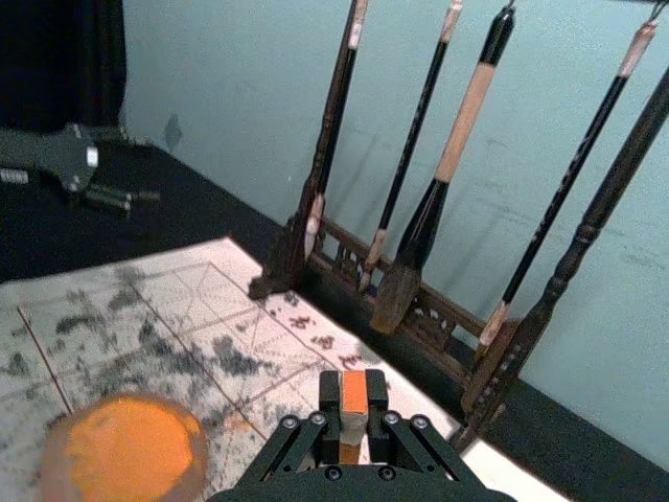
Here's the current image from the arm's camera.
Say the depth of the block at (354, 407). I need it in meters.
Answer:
About 0.140 metres.
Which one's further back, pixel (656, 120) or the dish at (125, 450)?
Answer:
The dish at (125, 450).
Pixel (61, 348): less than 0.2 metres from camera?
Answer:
Nope.
